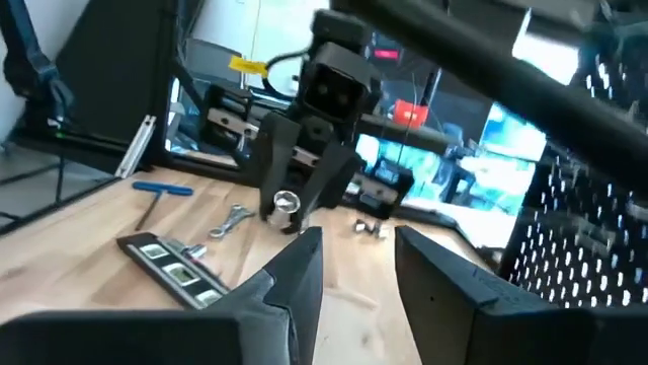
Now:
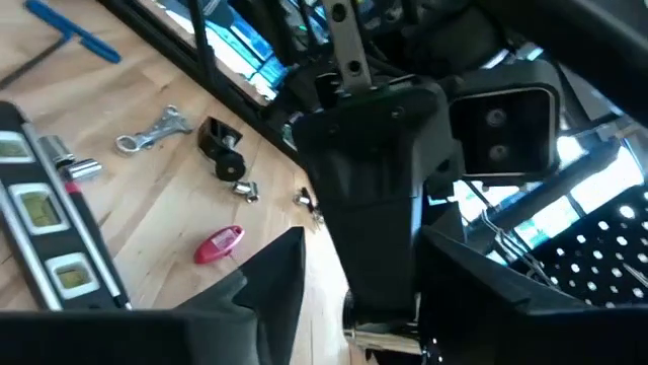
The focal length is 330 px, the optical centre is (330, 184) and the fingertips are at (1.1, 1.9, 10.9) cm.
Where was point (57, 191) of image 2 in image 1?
[187, 264]
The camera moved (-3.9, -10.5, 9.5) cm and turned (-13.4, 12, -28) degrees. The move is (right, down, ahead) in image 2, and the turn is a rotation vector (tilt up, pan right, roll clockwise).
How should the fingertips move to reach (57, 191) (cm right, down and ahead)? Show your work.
In image 1: (187, 264)
Lens distortion: small
With the camera's turn undone = (187, 264) rotated by (13.4, -12, 28) degrees = (93, 90)
Disparity in y = 90 - 191 = -101 px
Pixels from centre = 90 - 184 = -94 px
Depth = (focal length * move down - pixels from centre * move ahead) / disparity = (330 * (-10.5) - (-94) * 9.5) / (-101) = (-3465 - (-893)) / (-101) = -2572 / (-101) = 25.5 cm
Right of the camera ≈ -21.5 cm
Down from the camera ≈ 0.5 cm
Offset = (right, down, depth) - fingertips = (-21.5, 0.5, 25.5) - (1.1, 1.9, 10.9) = (-22.6, -1.4, 14.6) cm
Would the fingertips close on that exact spot? no
